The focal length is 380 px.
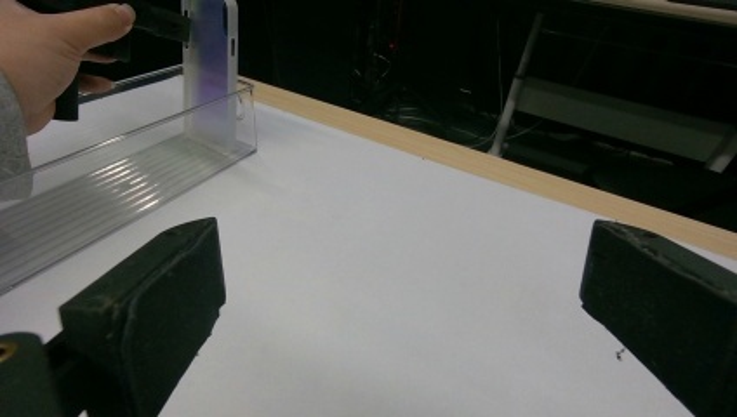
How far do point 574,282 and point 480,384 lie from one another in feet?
0.418

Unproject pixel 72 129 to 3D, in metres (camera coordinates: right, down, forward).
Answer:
(-0.323, -0.087, 0.410)

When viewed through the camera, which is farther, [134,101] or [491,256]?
[134,101]

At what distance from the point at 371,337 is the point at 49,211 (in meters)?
0.282

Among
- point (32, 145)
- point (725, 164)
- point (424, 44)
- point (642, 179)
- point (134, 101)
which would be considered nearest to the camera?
point (32, 145)

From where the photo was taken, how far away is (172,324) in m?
0.067

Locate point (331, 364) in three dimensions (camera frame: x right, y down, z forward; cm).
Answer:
(-2.1, 9.3, 22.5)

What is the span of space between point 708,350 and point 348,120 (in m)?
0.493

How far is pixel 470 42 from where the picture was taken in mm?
1608

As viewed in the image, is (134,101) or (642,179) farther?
(642,179)

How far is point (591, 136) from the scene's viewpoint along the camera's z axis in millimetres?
1872

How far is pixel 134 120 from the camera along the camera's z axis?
17.25 inches

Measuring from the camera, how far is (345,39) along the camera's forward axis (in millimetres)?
1536

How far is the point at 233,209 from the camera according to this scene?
1.080 ft

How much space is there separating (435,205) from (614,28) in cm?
156.7

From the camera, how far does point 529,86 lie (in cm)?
152.9

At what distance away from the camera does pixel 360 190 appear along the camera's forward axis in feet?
1.210

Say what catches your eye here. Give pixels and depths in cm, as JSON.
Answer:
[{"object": "tray", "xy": [112, 195], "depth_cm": 32.9}, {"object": "case", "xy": [209, 65], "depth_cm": 37.1}]
